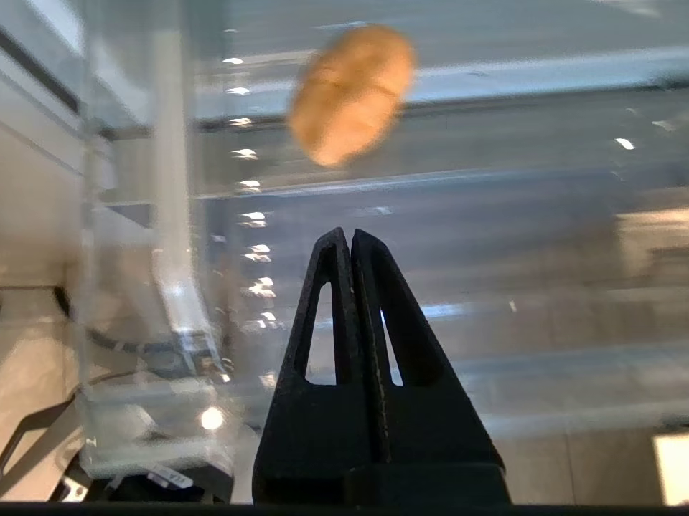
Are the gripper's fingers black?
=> Yes, the gripper's fingers are black.
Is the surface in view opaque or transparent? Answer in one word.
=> Transparent
Tell me the distance from the viewpoint to the potato @ <351, 94>. In mm, please. Just the number.
=> 308
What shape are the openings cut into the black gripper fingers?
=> They are long, narrow openings that taper towards the fingertips.
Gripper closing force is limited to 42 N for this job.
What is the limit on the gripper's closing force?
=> 42 N
